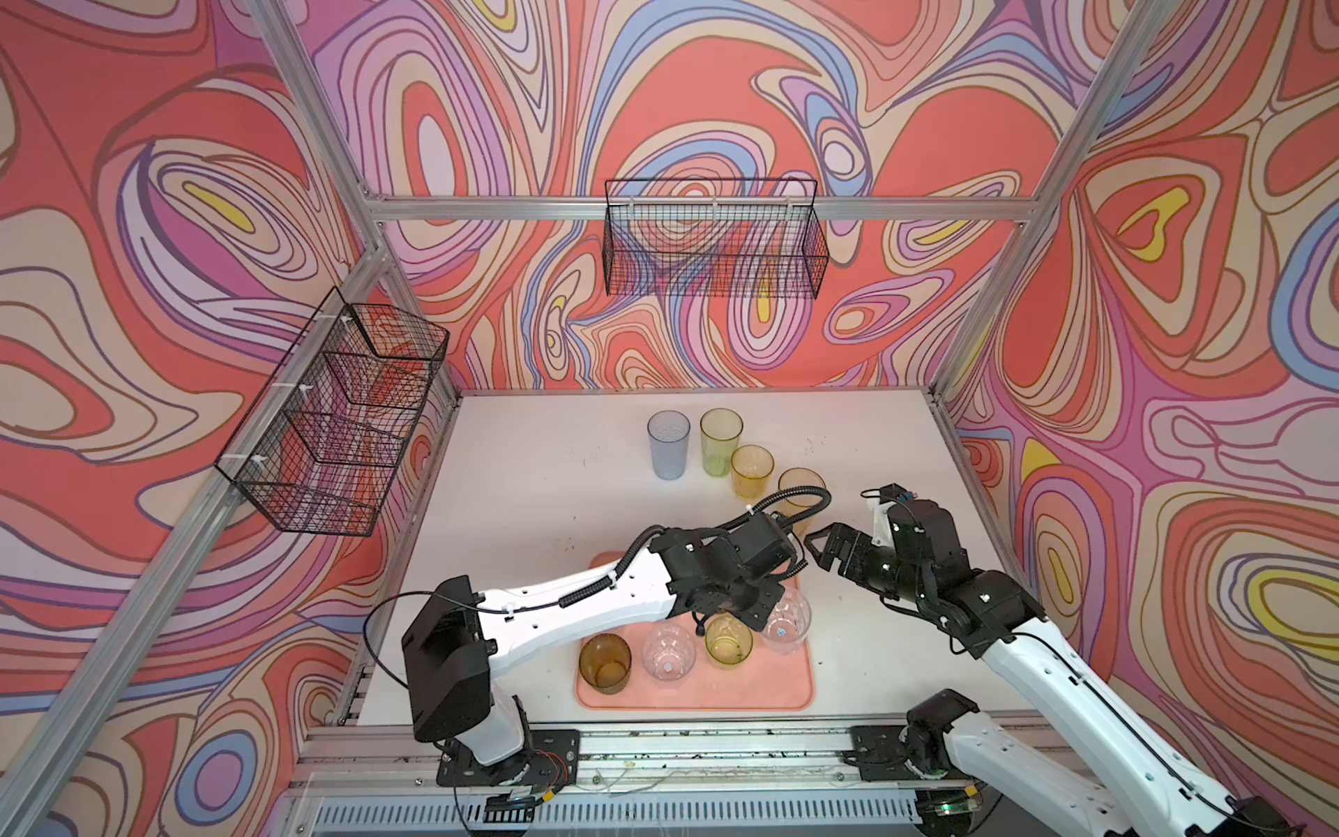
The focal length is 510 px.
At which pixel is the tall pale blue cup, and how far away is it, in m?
(668, 430), 1.043 m
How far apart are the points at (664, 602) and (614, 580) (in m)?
0.056
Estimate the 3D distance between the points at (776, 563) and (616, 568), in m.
0.195
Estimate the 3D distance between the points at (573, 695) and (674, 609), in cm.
39.5
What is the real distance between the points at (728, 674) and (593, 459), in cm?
50.9
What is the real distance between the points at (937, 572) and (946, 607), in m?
0.040
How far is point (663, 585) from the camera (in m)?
0.497
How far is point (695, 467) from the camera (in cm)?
110.4
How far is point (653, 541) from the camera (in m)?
0.534
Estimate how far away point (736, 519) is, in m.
0.594
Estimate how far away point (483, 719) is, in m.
0.471
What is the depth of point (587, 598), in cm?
46.3
